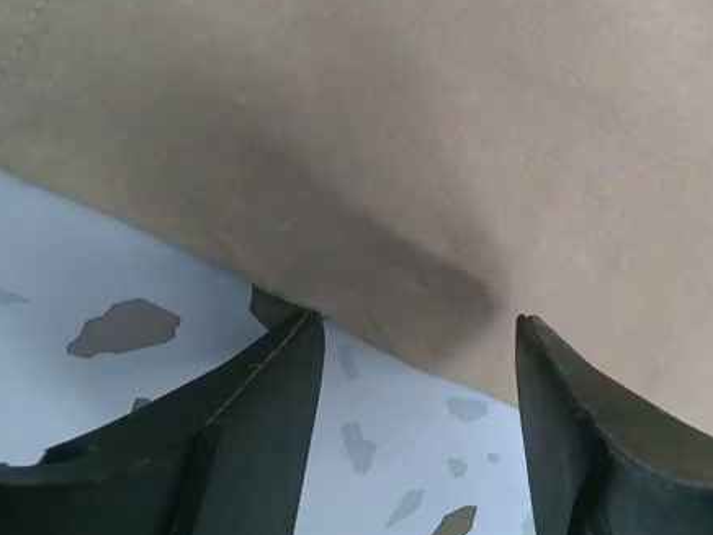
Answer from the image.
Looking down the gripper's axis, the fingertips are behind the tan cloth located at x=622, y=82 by 4.5 cm.
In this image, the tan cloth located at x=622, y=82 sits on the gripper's right.
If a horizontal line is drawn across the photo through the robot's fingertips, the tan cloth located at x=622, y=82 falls above it.
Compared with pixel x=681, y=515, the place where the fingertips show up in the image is higher.
